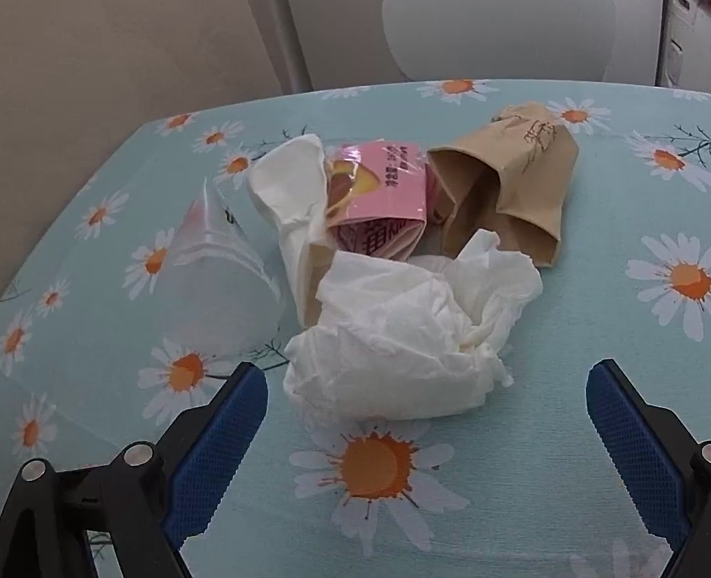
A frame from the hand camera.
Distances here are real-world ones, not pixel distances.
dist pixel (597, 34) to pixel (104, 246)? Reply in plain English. Somewhere around 72.7 cm.
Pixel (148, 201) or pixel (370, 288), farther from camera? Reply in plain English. Pixel (148, 201), I'd say.
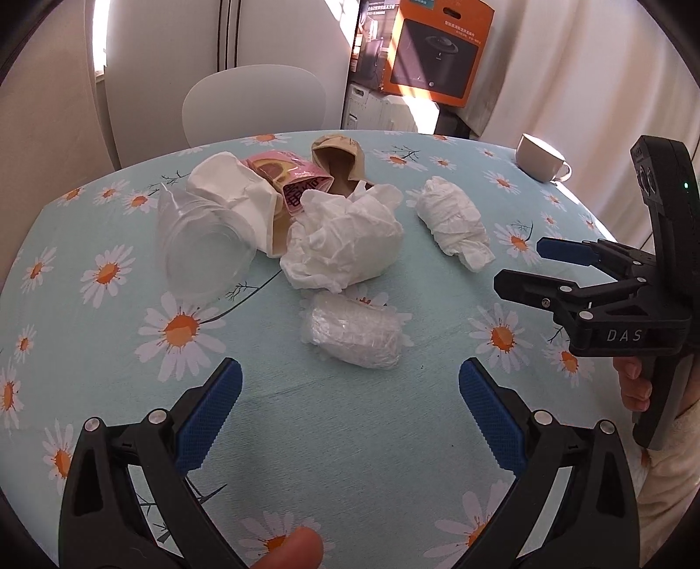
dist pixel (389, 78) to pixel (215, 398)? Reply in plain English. Somewhere around 100.4 cm.
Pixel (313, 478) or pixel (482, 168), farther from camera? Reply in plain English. Pixel (482, 168), I'd say.
